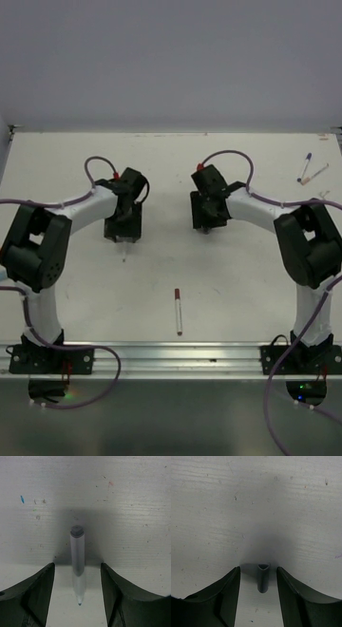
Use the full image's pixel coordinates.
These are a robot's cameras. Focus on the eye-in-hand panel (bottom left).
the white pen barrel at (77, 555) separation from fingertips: 0.013 m
